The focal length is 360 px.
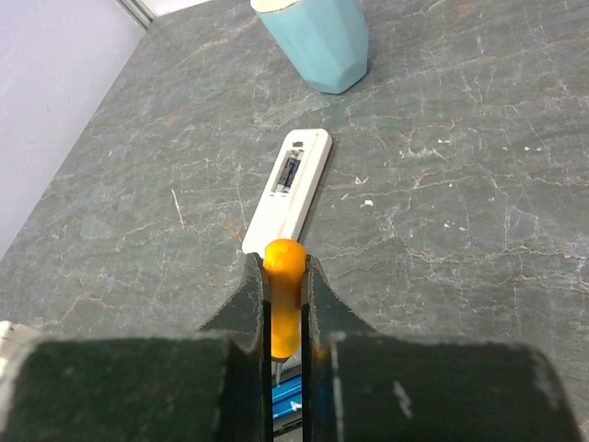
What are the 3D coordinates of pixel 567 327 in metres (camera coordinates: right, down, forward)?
(0.152, 0.059, 0.197)

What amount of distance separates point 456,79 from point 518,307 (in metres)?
0.196

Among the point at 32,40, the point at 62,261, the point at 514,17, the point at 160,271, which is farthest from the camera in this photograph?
the point at 32,40

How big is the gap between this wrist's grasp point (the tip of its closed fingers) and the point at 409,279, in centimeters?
13.4

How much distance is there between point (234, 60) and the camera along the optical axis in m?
0.502

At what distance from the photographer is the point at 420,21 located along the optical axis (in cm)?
35.6

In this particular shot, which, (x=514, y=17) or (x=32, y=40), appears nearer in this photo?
(x=514, y=17)

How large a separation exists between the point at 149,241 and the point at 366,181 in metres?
0.260

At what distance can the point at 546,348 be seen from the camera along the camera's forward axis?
0.198 meters

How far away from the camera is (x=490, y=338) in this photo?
0.213m

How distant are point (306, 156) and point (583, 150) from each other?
0.200 metres

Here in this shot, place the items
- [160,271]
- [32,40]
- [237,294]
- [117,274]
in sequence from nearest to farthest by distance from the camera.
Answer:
[237,294] → [160,271] → [117,274] → [32,40]

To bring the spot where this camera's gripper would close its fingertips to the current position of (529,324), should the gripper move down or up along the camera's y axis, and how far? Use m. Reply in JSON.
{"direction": "down", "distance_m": 0.041}

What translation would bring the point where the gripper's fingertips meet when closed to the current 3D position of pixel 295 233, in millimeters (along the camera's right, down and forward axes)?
(5, -8, 156)

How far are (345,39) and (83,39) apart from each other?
25.21 inches

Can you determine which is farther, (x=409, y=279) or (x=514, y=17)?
(x=514, y=17)

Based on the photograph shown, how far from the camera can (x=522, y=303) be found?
21.2 centimetres

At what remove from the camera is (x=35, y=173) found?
0.671 meters

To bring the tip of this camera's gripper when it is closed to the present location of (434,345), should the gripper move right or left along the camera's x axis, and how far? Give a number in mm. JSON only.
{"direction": "right", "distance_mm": 16}

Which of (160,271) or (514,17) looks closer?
(514,17)

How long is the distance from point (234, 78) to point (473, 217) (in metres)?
0.363

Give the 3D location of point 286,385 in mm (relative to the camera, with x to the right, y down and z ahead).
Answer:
(-4, 116, 255)

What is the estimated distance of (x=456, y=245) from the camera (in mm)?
246

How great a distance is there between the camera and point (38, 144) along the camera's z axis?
26.34 inches

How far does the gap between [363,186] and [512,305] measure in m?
0.141

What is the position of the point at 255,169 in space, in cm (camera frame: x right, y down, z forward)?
(-4.0, -5.4, 38.0)

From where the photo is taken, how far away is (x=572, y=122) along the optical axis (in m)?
0.243
